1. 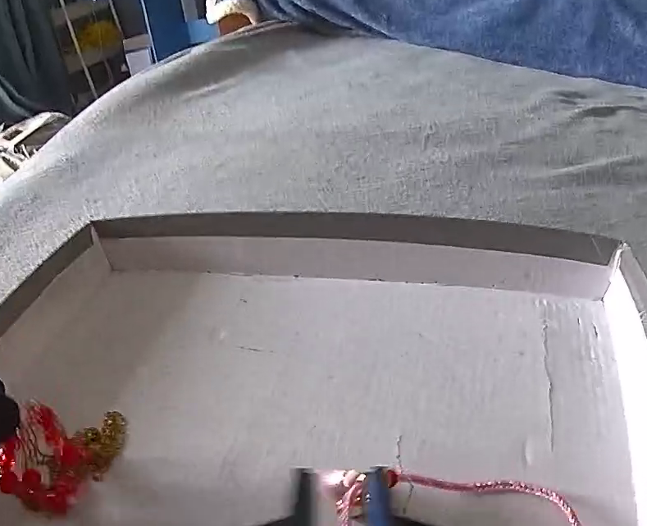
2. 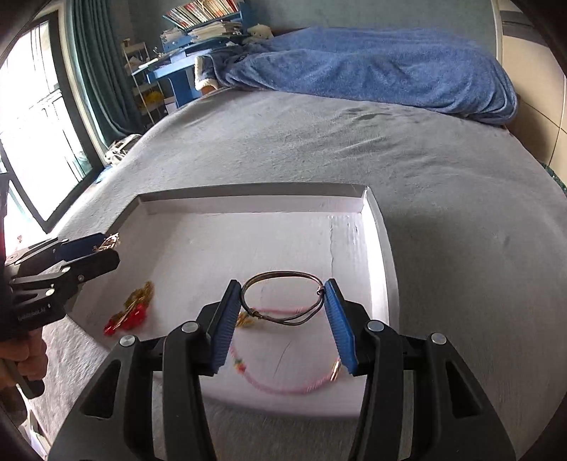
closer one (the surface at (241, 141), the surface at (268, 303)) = the surface at (268, 303)
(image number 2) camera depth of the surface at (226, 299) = 96 millimeters
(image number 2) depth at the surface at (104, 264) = 128 millimeters
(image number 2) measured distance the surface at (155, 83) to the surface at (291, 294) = 2309 millimeters
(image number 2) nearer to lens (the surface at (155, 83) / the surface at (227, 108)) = the surface at (227, 108)
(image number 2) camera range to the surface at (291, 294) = 168 millimeters
